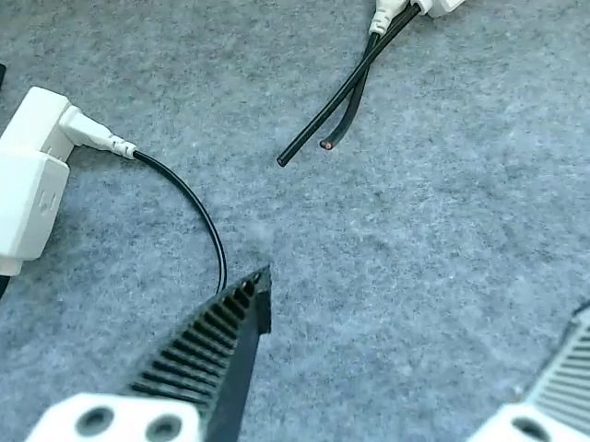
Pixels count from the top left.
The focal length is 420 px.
The picture puts the spot at (485,51) at a depth of 230 mm.
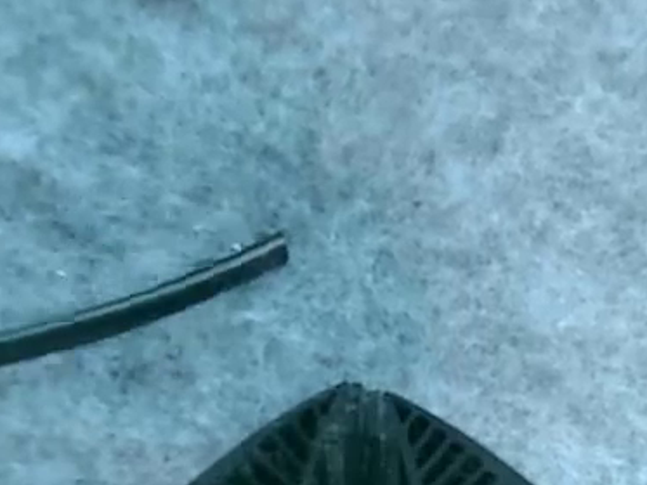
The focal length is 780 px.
The picture puts the spot at (274,409) at a depth of 126 mm.
